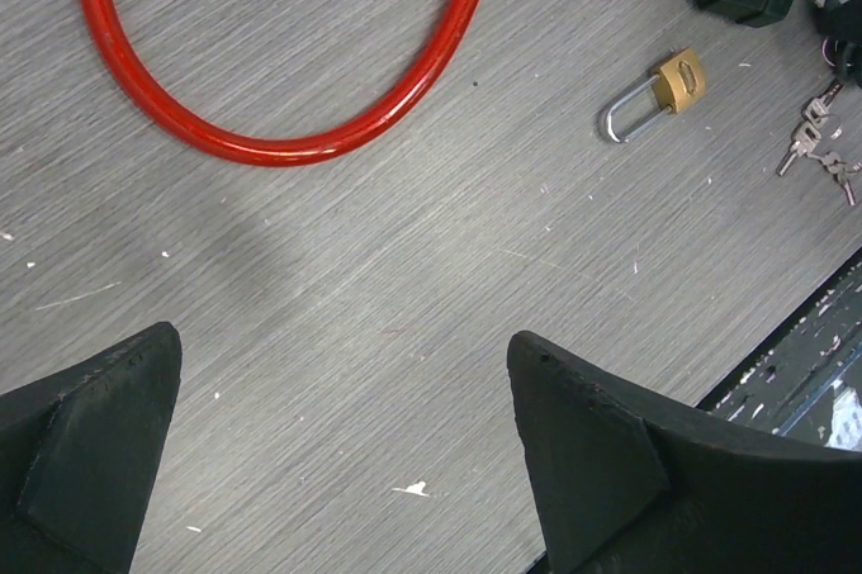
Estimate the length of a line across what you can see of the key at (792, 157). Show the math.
Real span ≈ 4.0 cm
Edge pixels: (781, 175), (813, 127)
Apparent span = √((813 − 781)² + (175 − 127)²) = 58 px
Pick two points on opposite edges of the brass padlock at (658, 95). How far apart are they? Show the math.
Real span ≈ 6.9 cm
Edge pixels: (606, 131), (702, 67)
Apparent span = √((702 − 606)² + (131 − 67)²) = 115 px
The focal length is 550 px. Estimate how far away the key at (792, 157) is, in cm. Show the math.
Depth = focal length × real span / apparent span = 550 × 4.0 / 58 = 37.9 cm
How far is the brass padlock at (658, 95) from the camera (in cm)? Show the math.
Depth = focal length × real span / apparent span = 550 × 6.9 / 115 = 33.0 cm
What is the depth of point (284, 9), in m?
0.26
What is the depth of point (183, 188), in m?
0.25
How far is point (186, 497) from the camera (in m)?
0.27
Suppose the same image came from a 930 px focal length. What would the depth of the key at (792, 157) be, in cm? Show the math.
Depth = focal length × real span / apparent span = 930 × 4.0 / 58 = 64.1 cm
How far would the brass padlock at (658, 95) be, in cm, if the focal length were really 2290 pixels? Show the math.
Depth = focal length × real span / apparent span = 2290 × 6.9 / 115 = 137.4 cm
